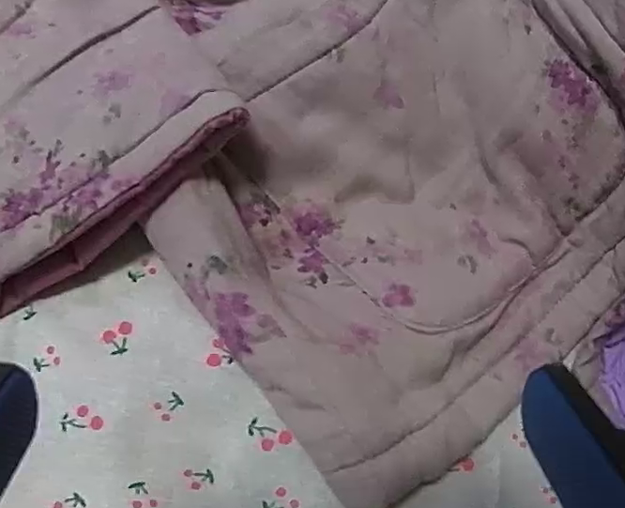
Checking the point at (490, 307) against the point at (22, 427), the farther from the camera turns out to be the point at (490, 307).
Seen from the camera, the point at (524, 178) lies at a depth of 25.6 cm.
The scene depth at the point at (89, 16) is 24.3 cm.
From where the picture was taken, the point at (152, 94) is about 22.4 cm away.
distance from the point at (524, 178) to the point at (22, 427) is roughly 23.1 cm
The estimated depth of the point at (347, 458) from the camera is 20.1 cm.
